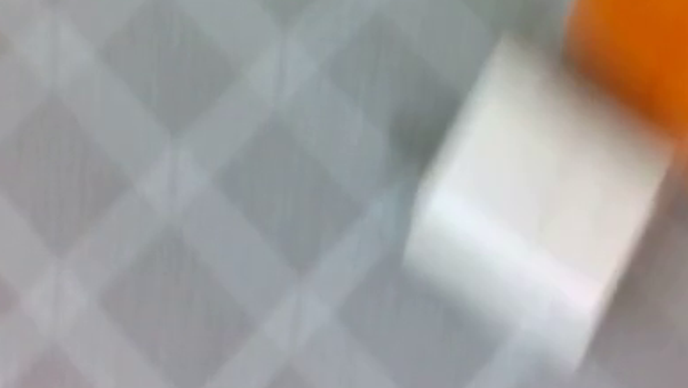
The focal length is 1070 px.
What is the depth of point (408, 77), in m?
0.298
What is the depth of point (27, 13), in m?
0.296
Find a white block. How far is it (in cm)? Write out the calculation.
Pixel: (539, 191)
Endpoints: (478, 313), (597, 96)
Size in pixels = sqrt((597 - 478)^2 + (313 - 96)^2) = 247 px
True size: about 6.6 cm
Depth = focal length * true size / size in pixels = 1070 * 6.6 / 247 = 28.6 cm
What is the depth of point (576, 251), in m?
0.267
